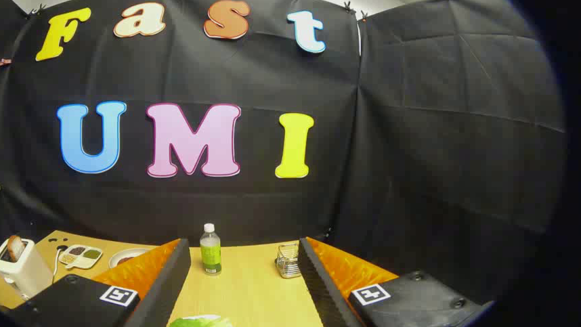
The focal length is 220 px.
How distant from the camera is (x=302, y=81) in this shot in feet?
3.256

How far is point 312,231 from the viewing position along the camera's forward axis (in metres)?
1.074

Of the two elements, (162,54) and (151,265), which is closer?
(151,265)

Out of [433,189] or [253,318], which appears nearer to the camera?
[253,318]

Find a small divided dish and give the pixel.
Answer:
(81, 256)

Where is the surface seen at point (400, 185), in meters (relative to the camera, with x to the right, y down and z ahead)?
(0.478, 0.110, 0.873)

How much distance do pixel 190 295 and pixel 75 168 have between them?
28.34 inches

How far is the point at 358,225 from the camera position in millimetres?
1052

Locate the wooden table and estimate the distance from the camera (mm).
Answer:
(256, 306), 471 mm

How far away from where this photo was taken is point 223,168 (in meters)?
0.851

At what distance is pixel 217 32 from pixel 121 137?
2.257 feet

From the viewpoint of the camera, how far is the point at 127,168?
683 mm

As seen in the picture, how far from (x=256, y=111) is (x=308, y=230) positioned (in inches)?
27.28

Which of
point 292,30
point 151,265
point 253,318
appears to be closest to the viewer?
point 151,265

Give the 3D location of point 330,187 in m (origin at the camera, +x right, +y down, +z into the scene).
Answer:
(0.200, 0.139, 1.095)

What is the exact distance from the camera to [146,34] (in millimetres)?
658

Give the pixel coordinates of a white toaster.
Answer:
(20, 269)

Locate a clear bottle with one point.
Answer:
[210,249]

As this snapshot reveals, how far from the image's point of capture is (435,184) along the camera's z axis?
2.363 feet

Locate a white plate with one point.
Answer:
[128, 253]

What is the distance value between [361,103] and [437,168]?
58.4 cm

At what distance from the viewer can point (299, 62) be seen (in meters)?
0.984

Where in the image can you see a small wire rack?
(287, 260)
